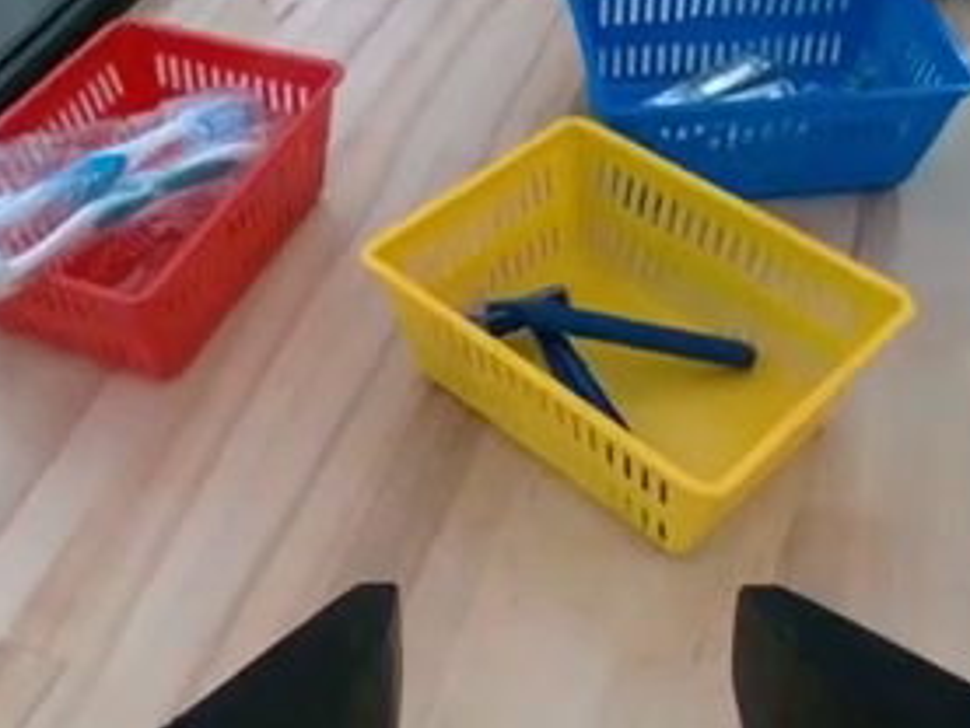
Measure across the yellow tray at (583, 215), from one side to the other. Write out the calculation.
Actual size ≈ 11.6 cm
Edges: (519, 443), (709, 187)
Apparent size = √((709 − 519)² + (443 − 187)²) = 319 px
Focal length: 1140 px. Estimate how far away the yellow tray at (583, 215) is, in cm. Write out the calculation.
Depth = focal length × actual size ÷ apparent size = 1140 × 11.6 ÷ 319 = 41.5 cm
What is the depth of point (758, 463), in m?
0.321
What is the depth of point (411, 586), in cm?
36.6
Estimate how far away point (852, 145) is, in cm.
46.1
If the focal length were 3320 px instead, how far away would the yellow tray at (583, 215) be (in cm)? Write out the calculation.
Depth = focal length × actual size ÷ apparent size = 3320 × 11.6 ÷ 319 = 120.7 cm
